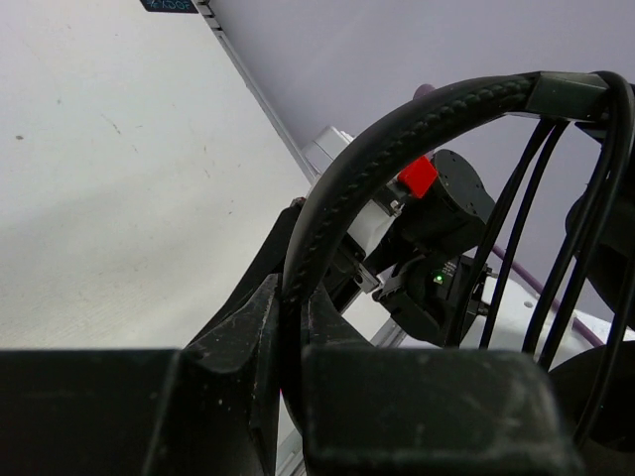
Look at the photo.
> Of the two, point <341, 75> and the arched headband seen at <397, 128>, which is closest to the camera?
That would be the arched headband seen at <397, 128>.
